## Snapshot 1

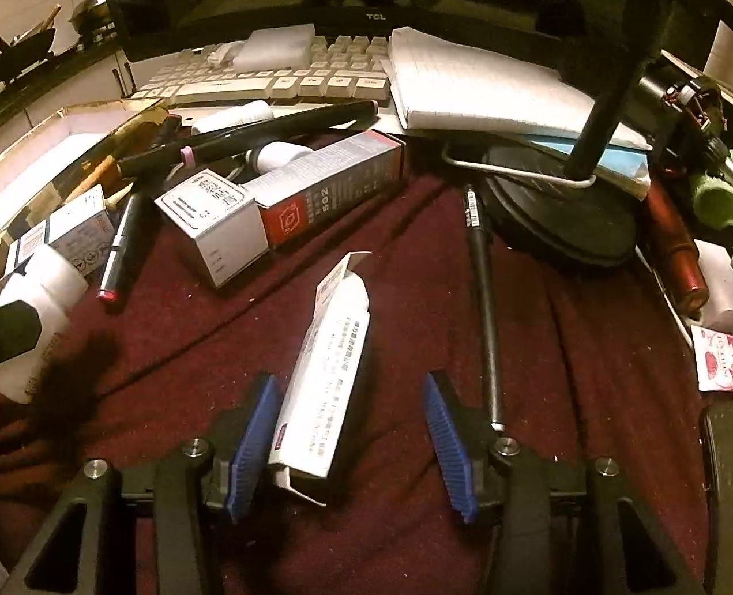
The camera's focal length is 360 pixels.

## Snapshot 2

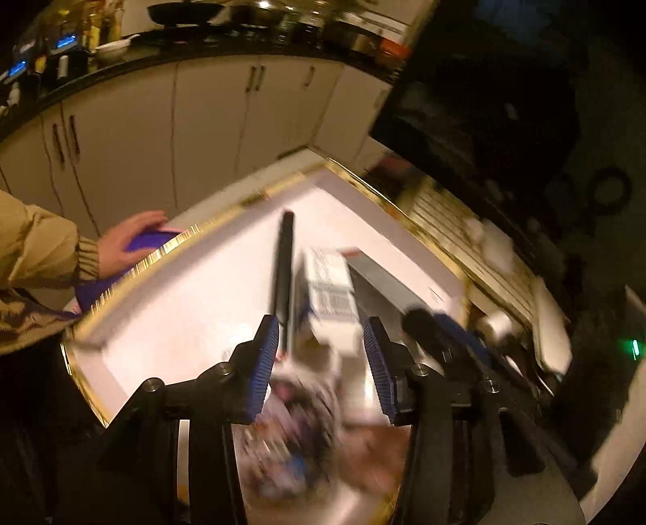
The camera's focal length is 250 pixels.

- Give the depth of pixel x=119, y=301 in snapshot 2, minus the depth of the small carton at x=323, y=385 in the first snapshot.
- 2.3 centimeters
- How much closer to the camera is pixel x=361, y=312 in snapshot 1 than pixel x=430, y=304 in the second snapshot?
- 14.9 centimeters
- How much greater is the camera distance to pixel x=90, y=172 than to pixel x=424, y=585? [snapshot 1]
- 10.6 centimeters
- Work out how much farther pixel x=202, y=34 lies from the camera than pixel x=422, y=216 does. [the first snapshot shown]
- 11.7 centimeters
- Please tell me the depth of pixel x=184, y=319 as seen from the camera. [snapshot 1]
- 14.4 centimeters
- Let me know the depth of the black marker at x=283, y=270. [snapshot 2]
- 20.2 centimeters
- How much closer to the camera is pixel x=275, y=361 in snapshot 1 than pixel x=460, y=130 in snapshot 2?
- 13.6 centimeters
